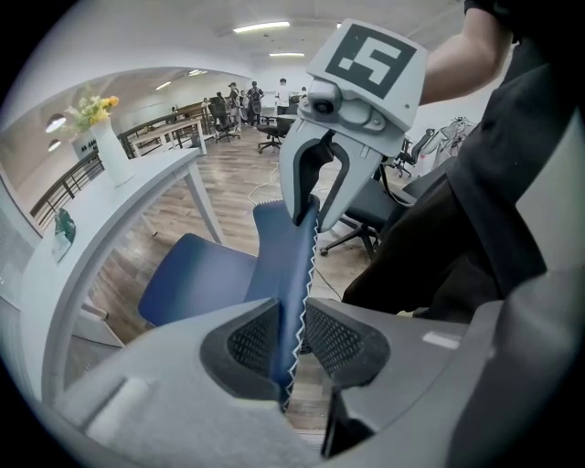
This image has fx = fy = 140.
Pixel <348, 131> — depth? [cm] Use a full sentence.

The camera is separated from pixel <348, 131> by 10.2 cm.

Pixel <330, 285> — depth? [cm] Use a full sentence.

The camera is separated from pixel <330, 285> by 86.4 cm.

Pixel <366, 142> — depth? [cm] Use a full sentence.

The camera is separated from pixel <366, 142> by 9.8 cm.

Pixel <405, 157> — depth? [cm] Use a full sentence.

The camera is separated from pixel <405, 157> by 188.0 cm.

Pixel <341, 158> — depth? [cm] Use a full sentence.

The camera is separated from pixel <341, 158> by 12.0 cm.

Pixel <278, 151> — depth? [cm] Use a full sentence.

The camera is separated from pixel <278, 151> by 239.0 cm.

